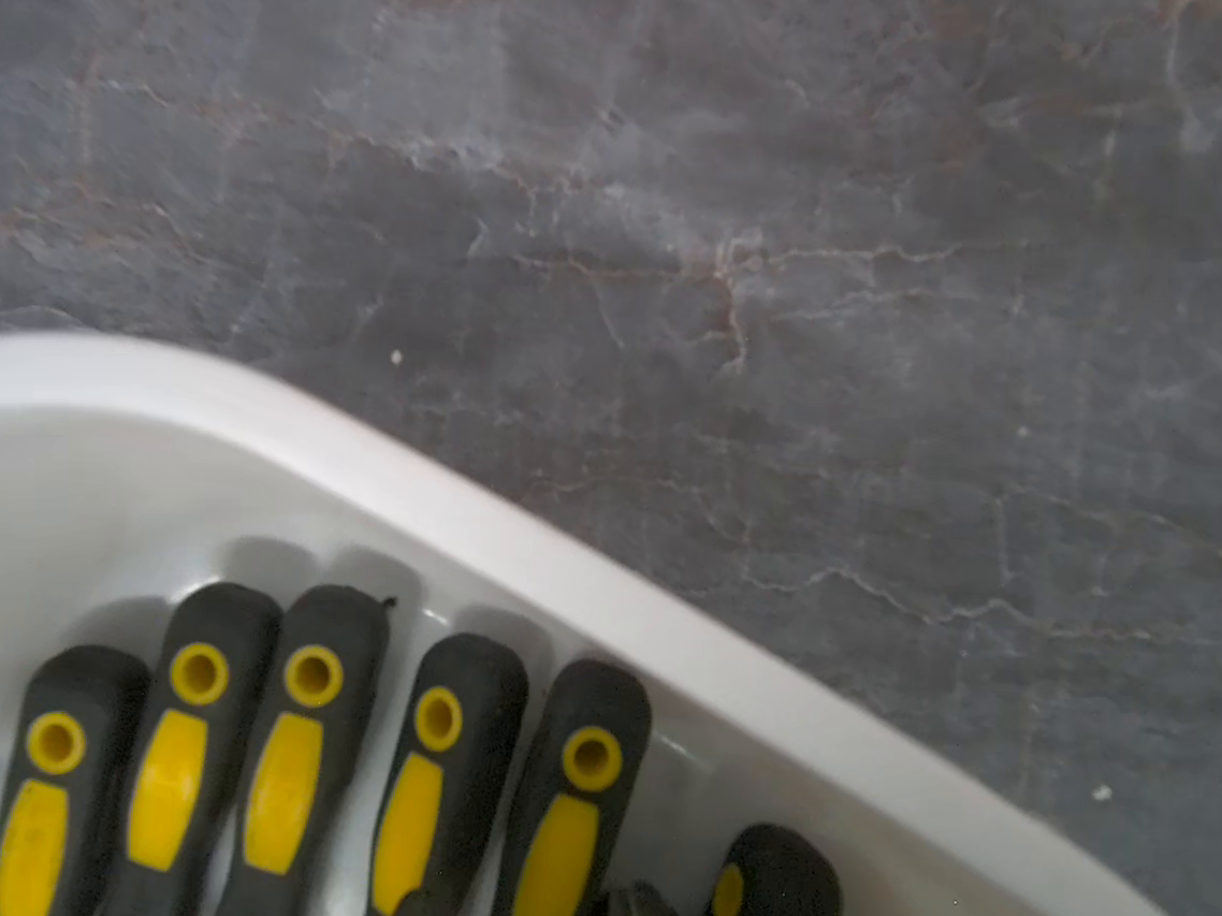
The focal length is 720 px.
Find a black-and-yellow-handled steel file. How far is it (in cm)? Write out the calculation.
Position in the image: (467, 699)
Edges: (375, 828), (481, 857)
Apparent size = √((481 − 375)² + (857 − 828)²) = 110 px
Actual size ≈ 1.6 cm
Depth = focal length × actual size / apparent size = 720 × 1.6 / 110 = 10.5 cm
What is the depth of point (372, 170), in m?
0.125
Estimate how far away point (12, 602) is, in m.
0.093
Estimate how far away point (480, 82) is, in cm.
12.6
